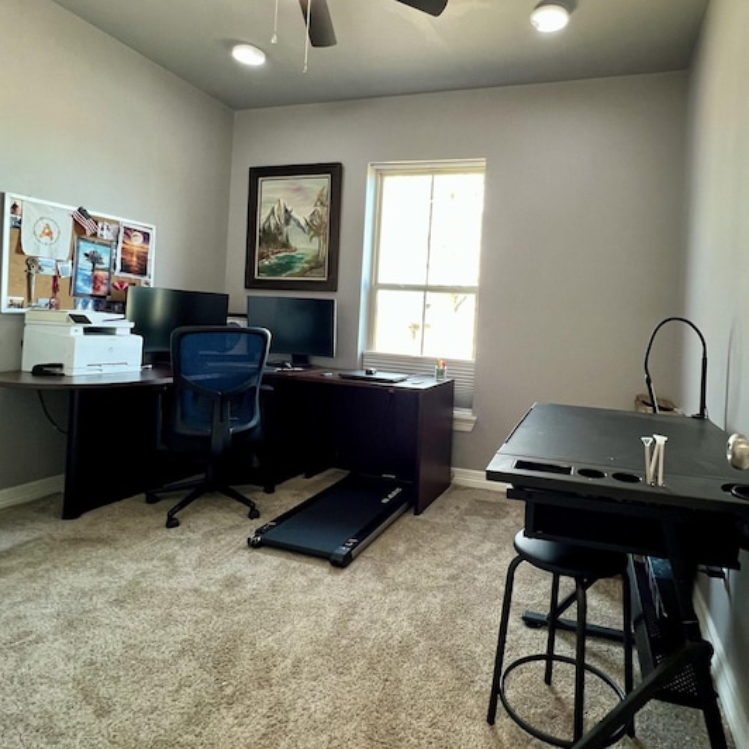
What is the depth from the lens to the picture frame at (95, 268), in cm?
309.6
